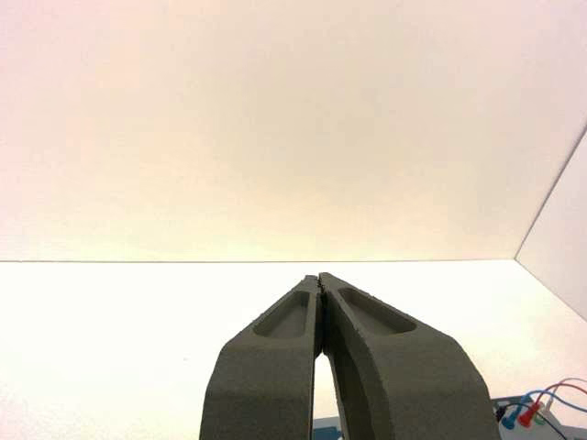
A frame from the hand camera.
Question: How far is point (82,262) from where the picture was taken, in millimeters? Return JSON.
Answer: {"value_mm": 640}

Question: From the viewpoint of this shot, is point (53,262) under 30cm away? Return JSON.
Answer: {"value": false}

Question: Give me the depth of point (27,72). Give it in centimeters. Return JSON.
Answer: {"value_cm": 49.9}

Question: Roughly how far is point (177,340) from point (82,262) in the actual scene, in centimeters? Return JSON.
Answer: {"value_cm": 22.9}

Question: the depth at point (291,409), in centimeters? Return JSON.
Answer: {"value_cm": 6.8}

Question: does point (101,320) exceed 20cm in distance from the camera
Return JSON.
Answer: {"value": true}

